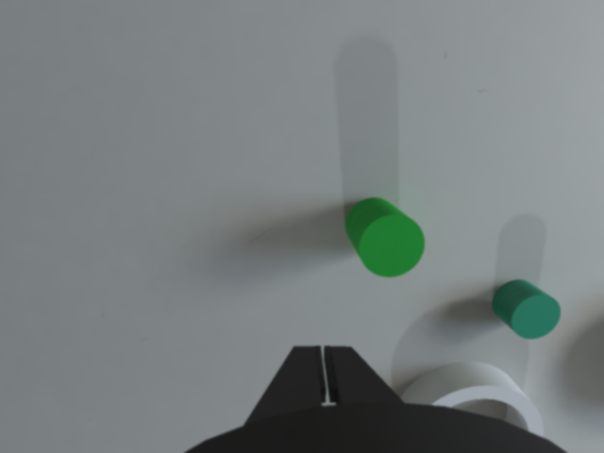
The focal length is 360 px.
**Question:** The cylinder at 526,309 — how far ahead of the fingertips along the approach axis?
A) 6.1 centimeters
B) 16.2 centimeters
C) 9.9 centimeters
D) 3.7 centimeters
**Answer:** C) 9.9 centimeters

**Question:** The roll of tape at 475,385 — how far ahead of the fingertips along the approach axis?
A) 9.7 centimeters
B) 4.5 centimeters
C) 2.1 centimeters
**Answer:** A) 9.7 centimeters

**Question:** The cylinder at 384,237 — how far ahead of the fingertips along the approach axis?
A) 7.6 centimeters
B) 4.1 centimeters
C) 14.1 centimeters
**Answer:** A) 7.6 centimeters

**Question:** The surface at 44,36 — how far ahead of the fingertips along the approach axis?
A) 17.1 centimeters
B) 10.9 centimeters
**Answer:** B) 10.9 centimeters

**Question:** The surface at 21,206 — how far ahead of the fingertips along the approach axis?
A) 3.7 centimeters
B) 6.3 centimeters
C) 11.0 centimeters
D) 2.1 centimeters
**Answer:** C) 11.0 centimeters

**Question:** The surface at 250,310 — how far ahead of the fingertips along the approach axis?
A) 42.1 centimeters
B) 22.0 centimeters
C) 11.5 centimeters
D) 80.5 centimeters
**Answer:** C) 11.5 centimeters

